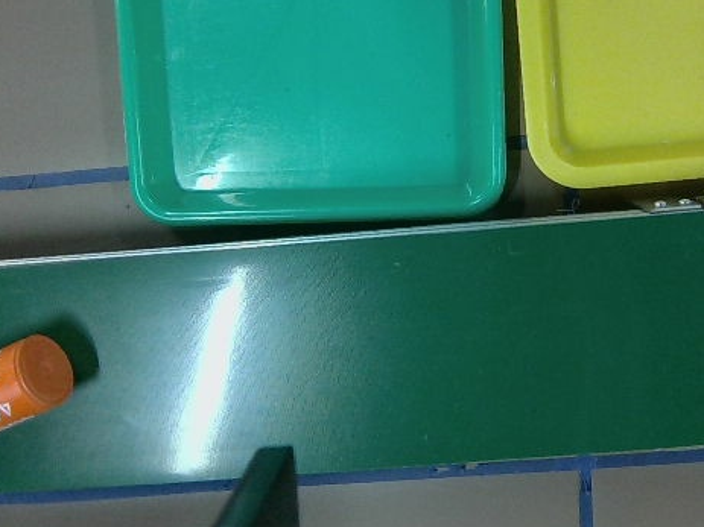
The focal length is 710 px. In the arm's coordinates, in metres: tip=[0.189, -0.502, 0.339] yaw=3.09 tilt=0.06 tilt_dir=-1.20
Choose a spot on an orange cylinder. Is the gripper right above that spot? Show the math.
Orange cylinder: pixel (23, 378)
Where the gripper would land: (486, 271)
Gap right in the image ≈ -0.276 m
Gap up in the image ≈ -0.056 m
Image right, in the arm's axes = (cos(yaw), sin(yaw)) = (cos(3.09), sin(3.09)) = (-0.999, 0.052)
Image up, in the arm's axes = (-sin(yaw), cos(yaw)) = (-0.052, -0.999)
Move = gap right × image right + gap up × image up = -0.276 × (-0.999, 0.052) + (-0.056) × (-0.052, -0.999) = (0.279, 0.042) m
Target = tip + move = (0.189, -0.502) + (0.279, 0.042) = (0.468, -0.460) m
Length of the move = √(0.279² + 0.042²) = 0.282 m
Lined up (within 0.02 m)? 0.282 ≥ 0.02, so no
